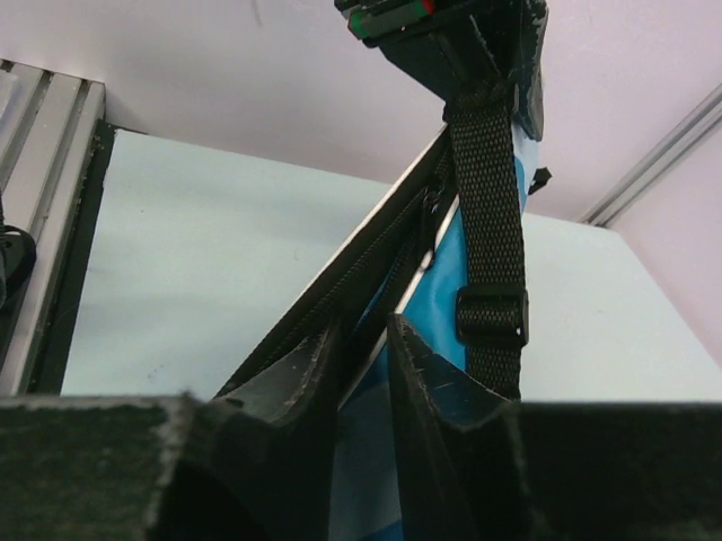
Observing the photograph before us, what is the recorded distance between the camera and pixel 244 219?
39.3 centimetres

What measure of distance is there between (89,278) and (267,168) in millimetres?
208

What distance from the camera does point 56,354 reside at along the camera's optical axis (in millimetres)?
261

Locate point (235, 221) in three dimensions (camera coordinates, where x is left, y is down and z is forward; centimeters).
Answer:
(11.5, -4.6, 38.6)

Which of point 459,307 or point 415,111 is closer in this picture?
point 459,307

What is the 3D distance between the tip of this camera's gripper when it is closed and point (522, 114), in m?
0.105

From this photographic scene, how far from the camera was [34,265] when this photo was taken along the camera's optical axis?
288 millimetres

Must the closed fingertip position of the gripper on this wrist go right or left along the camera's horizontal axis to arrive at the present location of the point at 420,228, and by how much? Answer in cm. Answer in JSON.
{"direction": "right", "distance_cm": 1.9}

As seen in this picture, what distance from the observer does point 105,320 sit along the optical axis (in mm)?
285

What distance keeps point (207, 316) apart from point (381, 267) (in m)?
0.213

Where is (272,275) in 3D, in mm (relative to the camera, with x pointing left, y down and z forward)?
(77, 2, 364)

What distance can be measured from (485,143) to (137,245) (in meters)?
0.283

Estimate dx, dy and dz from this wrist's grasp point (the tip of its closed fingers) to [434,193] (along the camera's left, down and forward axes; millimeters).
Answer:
(-25, -44, 2)

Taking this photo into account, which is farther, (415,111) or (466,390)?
(415,111)

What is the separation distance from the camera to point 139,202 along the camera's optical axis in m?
0.358

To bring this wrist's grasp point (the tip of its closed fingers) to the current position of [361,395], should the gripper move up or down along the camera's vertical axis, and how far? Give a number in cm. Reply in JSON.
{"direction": "down", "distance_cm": 2.1}

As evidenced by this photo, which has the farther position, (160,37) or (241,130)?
(241,130)

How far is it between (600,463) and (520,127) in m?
0.172

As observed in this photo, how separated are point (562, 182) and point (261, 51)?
470 mm

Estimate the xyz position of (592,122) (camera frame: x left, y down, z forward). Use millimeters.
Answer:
(-304, -203, 586)

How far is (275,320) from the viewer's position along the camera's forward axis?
33.7cm

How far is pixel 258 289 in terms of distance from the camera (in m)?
0.350

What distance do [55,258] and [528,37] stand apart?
31.3cm

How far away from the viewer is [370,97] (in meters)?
0.498

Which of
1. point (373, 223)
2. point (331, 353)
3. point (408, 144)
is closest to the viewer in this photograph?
point (331, 353)

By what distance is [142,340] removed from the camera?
0.938ft

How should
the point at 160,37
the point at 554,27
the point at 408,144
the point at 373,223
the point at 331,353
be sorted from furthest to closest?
the point at 408,144 > the point at 554,27 > the point at 160,37 > the point at 373,223 > the point at 331,353
